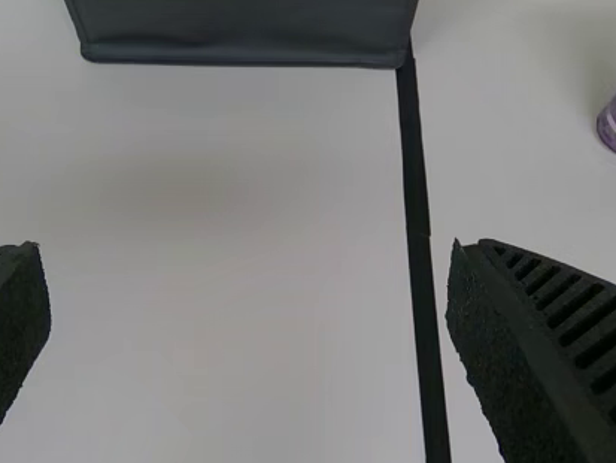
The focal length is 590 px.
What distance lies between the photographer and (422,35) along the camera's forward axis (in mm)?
556

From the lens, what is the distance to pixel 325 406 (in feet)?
1.37

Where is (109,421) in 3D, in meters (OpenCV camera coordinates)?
(-0.139, 0.133, 0.408)

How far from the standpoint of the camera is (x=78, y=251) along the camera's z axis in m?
0.46

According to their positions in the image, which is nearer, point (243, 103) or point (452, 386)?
point (452, 386)

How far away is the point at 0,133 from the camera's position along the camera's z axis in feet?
1.63

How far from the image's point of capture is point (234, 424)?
1.348 ft

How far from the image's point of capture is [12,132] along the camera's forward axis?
0.50 m

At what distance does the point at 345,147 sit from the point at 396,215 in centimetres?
7.5

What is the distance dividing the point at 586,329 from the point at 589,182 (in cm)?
45.8

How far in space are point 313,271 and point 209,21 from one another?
230 mm

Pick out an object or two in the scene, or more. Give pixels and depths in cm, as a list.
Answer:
- black strip (421, 251): 46.8 cm

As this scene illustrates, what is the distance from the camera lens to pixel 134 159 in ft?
1.61

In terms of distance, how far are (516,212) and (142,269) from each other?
0.30 metres

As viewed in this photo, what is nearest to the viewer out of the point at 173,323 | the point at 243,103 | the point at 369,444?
the point at 369,444

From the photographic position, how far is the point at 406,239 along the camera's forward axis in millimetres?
472

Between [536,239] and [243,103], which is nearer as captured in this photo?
[536,239]

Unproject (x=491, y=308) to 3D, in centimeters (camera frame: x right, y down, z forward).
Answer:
(3.0, 1.2, 9.6)
